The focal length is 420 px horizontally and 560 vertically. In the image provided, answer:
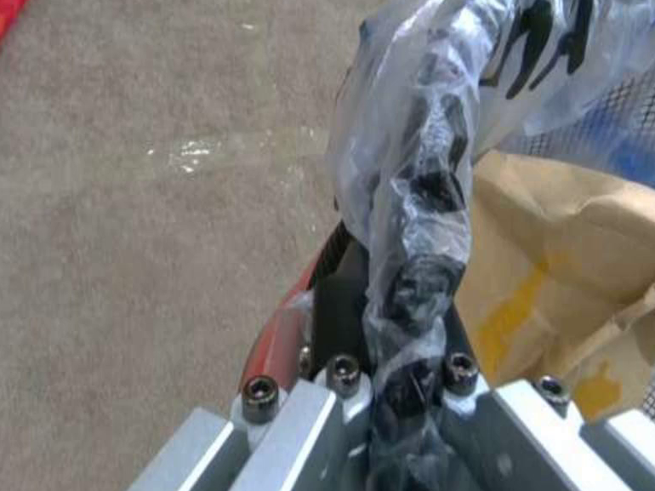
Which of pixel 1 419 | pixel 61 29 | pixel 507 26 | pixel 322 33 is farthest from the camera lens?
pixel 322 33

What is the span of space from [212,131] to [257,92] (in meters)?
0.097

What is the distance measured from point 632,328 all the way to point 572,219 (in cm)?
3.5

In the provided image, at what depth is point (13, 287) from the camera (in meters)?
0.435

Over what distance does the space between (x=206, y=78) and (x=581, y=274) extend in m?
0.582

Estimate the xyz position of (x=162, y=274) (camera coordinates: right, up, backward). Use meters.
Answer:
(-0.196, -0.026, -0.498)

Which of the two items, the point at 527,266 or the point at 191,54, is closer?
the point at 527,266

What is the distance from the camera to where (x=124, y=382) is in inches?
17.36

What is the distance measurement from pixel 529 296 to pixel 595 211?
0.113 ft

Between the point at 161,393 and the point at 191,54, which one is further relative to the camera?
the point at 191,54

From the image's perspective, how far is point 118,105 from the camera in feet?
1.830

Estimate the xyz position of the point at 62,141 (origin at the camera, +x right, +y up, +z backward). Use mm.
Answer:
(-320, 94, -511)

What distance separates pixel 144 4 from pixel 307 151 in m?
0.291

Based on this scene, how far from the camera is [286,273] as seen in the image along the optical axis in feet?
1.834

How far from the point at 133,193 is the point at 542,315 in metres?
0.489

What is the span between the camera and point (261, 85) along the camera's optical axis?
26.08 inches

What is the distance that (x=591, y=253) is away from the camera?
0.145 metres

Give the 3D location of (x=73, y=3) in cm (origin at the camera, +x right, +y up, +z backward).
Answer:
(-35.1, 25.0, -59.0)

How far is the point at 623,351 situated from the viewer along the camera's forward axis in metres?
0.146

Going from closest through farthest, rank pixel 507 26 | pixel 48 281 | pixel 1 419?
pixel 507 26
pixel 1 419
pixel 48 281

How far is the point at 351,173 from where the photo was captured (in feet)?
0.416

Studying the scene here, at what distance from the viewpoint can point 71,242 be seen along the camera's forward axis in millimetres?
473

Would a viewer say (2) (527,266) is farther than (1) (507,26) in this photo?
Yes
